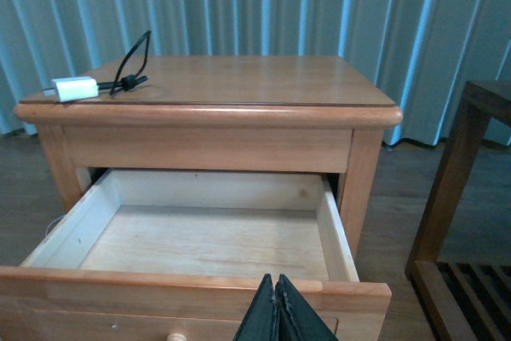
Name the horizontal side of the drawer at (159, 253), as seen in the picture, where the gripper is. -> Right.
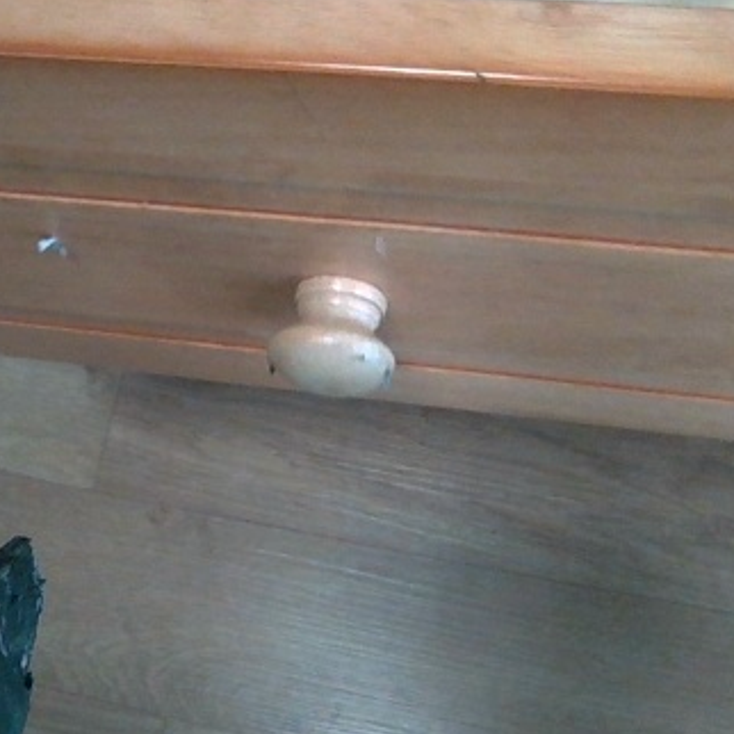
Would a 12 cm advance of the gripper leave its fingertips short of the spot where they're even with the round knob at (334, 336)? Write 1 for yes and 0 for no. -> 0
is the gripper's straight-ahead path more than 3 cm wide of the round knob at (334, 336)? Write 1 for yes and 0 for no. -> 0
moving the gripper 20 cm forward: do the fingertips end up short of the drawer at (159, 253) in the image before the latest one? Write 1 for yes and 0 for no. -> 1
